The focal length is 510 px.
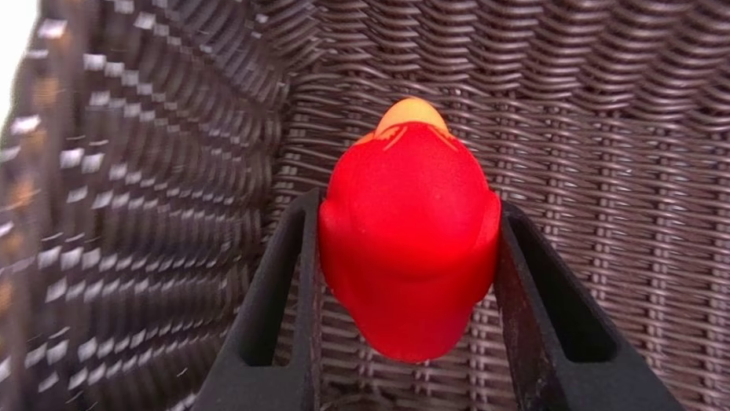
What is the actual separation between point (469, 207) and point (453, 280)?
0.01 metres

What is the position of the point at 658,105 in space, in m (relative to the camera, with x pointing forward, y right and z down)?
(0.195, 0.112, -0.038)

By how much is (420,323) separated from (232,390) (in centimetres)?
4.9

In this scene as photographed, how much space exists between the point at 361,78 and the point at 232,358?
0.523ft

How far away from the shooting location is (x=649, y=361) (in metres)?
0.19

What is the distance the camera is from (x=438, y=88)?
0.21 metres

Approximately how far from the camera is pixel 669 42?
16.5 centimetres

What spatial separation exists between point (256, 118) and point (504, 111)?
0.10 meters

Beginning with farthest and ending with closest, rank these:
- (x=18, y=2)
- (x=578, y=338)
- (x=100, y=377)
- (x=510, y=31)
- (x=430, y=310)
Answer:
(x=18, y=2)
(x=510, y=31)
(x=100, y=377)
(x=430, y=310)
(x=578, y=338)

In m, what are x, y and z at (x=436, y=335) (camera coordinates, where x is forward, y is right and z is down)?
(0.110, 0.016, 0.029)

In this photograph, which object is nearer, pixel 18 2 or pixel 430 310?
pixel 430 310

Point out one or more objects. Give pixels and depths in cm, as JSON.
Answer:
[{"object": "dark basket", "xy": [647, 218], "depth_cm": 19.8}, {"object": "red duck", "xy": [408, 247], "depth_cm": 9.5}]

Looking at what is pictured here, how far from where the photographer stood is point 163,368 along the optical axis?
15.2 centimetres

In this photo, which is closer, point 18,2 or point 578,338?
point 578,338

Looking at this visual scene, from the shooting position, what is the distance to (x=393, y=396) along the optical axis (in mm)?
191

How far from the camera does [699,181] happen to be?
0.653 ft

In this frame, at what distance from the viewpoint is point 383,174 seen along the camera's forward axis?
3.81 inches

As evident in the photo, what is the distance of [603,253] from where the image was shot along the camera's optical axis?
195 mm
